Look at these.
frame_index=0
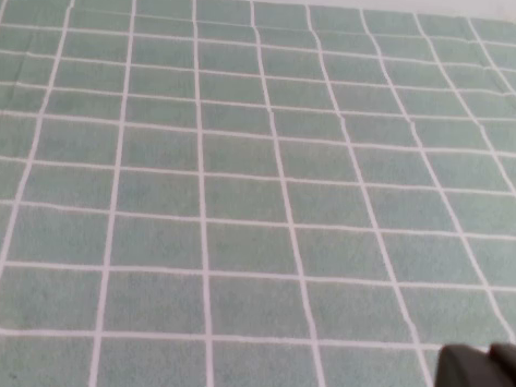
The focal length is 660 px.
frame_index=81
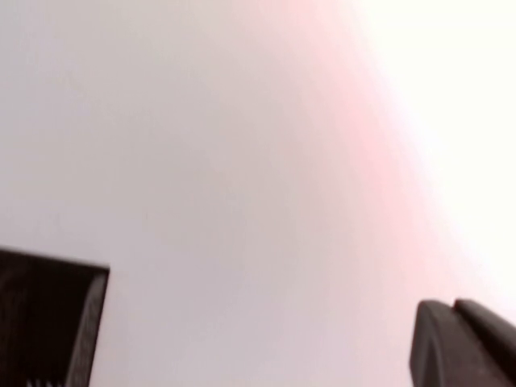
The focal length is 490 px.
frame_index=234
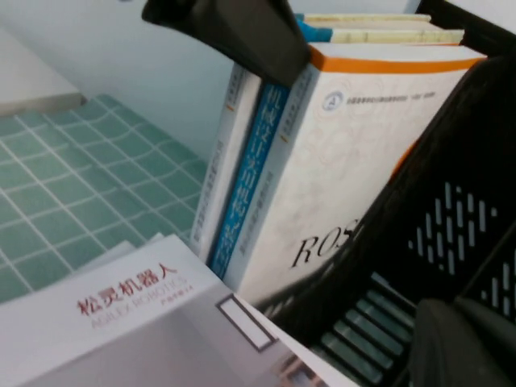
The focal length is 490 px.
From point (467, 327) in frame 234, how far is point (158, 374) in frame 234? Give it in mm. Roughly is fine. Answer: 192
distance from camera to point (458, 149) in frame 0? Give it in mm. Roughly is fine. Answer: 440
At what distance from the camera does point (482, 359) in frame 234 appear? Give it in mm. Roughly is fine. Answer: 85
